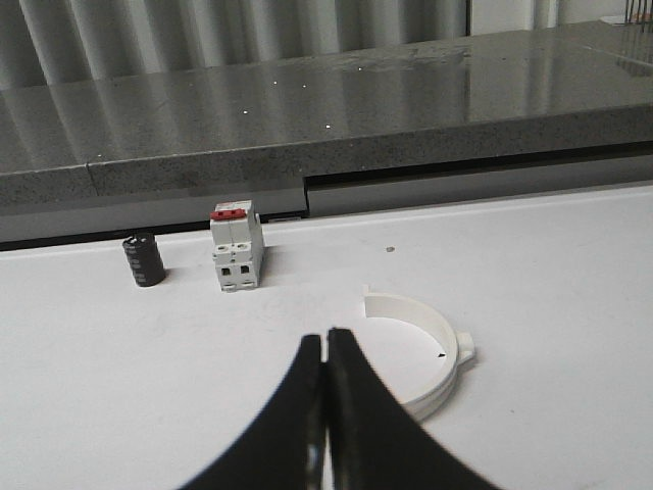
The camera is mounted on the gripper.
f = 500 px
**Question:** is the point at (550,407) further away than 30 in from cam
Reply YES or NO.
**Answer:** NO.

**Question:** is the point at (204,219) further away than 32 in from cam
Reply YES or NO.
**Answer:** NO.

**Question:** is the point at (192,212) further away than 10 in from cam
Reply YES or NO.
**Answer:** YES.

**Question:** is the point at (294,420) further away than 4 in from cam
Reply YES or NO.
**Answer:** NO.

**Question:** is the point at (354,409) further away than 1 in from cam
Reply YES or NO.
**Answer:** YES.

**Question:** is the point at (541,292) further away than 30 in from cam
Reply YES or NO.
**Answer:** NO.

